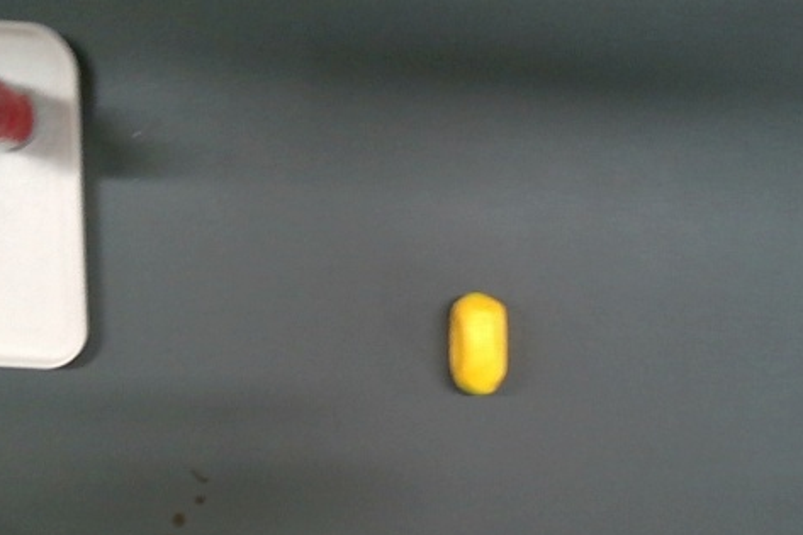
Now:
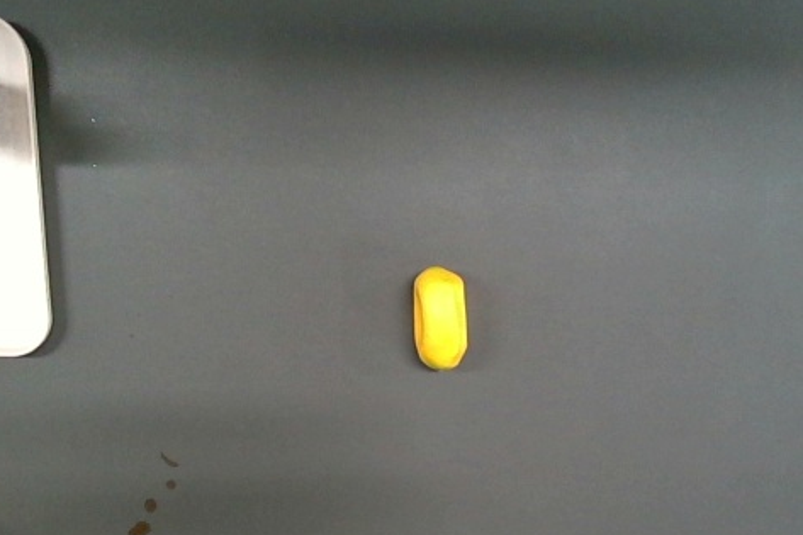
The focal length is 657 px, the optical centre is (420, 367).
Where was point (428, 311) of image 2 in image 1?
[467, 337]
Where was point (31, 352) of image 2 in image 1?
[66, 364]
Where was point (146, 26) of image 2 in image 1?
[194, 42]
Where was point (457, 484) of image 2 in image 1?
[486, 508]
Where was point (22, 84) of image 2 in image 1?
[67, 96]
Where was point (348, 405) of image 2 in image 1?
[381, 426]
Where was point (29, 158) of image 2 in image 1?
[71, 171]
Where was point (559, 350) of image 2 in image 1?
[593, 378]
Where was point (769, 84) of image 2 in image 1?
out of view
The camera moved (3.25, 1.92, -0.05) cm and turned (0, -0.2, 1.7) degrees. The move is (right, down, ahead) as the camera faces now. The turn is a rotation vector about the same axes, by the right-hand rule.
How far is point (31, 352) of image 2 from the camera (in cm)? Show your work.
Match in image 1: (66, 364)
Lens distortion: small
Corrected for the turn = (66, 364) rotated by (0, 0.2, -1.7) degrees = (69, 374)
Disparity in x = 69 − 31 = 38 px
Pixels from centre = 69 − 420 = -351 px
Depth = (focal length × move right − pixels from centre × move ahead) ÷ disparity = (657 × 3.25 − (-351) × (-0.05)) ÷ 38 = (2135.25 − 17.55) ÷ 38 = 2117.7 ÷ 38 = 55.7 cm
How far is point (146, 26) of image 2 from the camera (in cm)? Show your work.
Match in image 1: (194, 42)
Lens distortion: small
Corrected for the turn = (194, 42) rotated by (0, 0.2, -1.7) degrees = (187, 49)
Disparity in x = 187 − 146 = 41 px
Pixels from centre = 187 − 420 = -233 px
Depth = (focal length × move right − pixels from centre × move ahead) ÷ disparity = (657 × 3.25 − (-233) × (-0.05)) ÷ 41 = (2135.25 − 11.65) ÷ 41 = 2123.6 ÷ 41 = 51.8 cm
